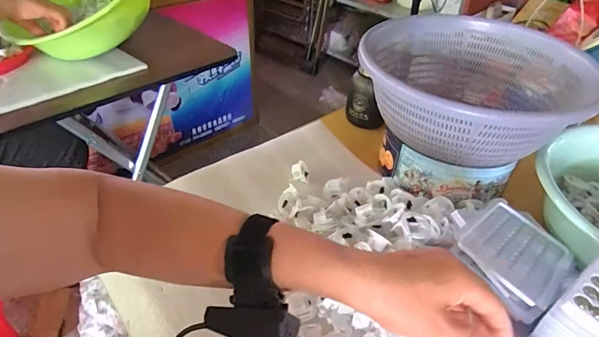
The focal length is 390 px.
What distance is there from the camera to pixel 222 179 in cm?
53.0

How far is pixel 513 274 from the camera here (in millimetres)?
373

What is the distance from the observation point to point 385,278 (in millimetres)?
266

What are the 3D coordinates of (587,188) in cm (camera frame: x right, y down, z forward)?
(39.5, 2.8, 52.4)

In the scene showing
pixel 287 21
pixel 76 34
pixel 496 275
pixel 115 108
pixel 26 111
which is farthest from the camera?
pixel 287 21

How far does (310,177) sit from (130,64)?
56.1 cm

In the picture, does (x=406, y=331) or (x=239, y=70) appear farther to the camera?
(x=239, y=70)

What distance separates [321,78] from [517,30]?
192.5cm

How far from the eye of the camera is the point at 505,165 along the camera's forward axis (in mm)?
488

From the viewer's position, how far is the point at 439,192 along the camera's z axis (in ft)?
1.673

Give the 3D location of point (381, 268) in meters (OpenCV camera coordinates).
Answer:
(0.058, 0.070, 0.270)

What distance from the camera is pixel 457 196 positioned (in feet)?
1.669

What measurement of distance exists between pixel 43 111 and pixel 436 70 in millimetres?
717

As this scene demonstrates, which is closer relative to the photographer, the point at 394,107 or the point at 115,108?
the point at 394,107

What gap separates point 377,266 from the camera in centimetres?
27.1

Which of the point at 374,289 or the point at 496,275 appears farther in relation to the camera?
the point at 496,275

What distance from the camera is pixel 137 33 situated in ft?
2.905

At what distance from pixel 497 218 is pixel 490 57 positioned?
0.281 m

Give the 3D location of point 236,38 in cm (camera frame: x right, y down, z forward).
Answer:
(-26.3, -54.6, 162.7)

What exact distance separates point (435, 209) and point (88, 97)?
68.2cm

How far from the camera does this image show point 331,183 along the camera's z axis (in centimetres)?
51.3

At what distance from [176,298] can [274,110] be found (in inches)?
71.82

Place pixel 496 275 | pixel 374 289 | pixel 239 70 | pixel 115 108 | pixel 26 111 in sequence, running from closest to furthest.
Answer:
pixel 374 289
pixel 496 275
pixel 26 111
pixel 115 108
pixel 239 70
